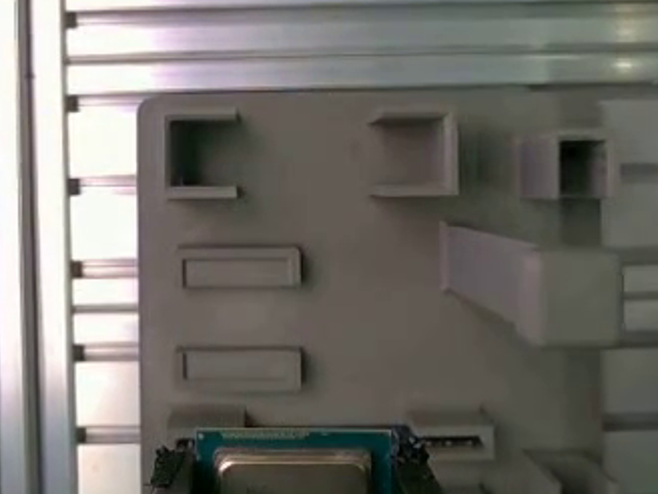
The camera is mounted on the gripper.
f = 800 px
Based on this photo, what's the distance between the spot at pixel (225, 262) and the grey holder @ (408, 286) (centimeters)? Leave out the unit.

8.7

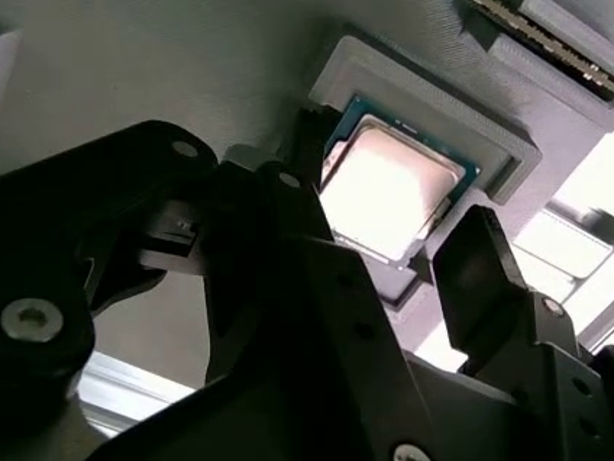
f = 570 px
Based on this photo, what's the distance between the cpu @ (385, 186) and the spot at pixel (336, 312) (centimeters)? Leave out the unit.

6.7

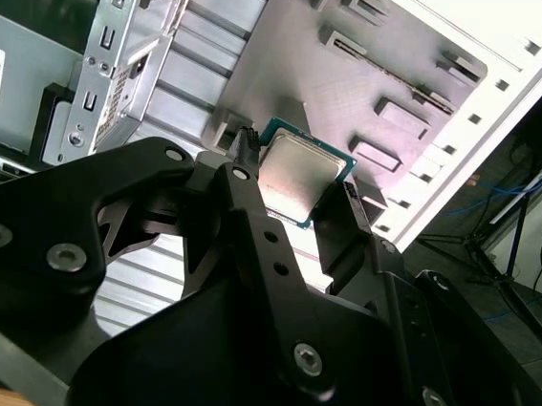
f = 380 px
Based on this photo, what's the distance between the cpu @ (299, 177) and the spot at pixel (202, 40) (centimeters)? Leave out the unit.

25.8

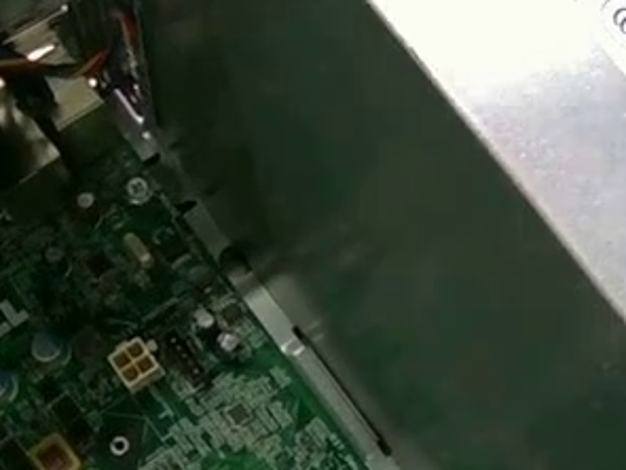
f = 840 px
Based on this photo, what's the distance between the big grey power supply @ (561, 119) and the spot at pixel (586, 37) (centimeters)? Leave out the unit.

1.1

